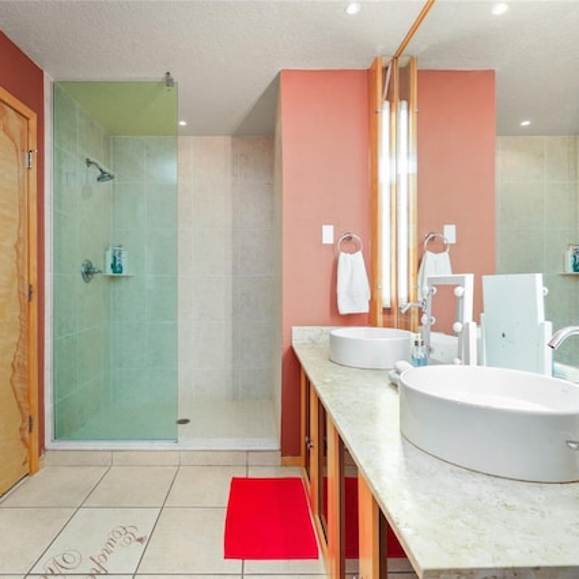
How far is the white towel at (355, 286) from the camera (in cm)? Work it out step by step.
Opposite edges: (351, 252), (354, 314)
True span ≈ 35.5 cm
Apparent span = √((354 − 351)² + (314 − 252)²) = 62 px
Focal length ≈ 370 px
Distance = focal length × true span / apparent span = 370 × 35.5 / 62 = 211.9 cm
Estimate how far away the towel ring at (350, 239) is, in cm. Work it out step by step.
Opposite edges: (336, 243), (362, 243)
True span ≈ 15.5 cm
Apparent span = 362 − 336 = 26 px
Distance = focal length × true span / apparent span = 370 × 15.5 / 26 = 220.6 cm
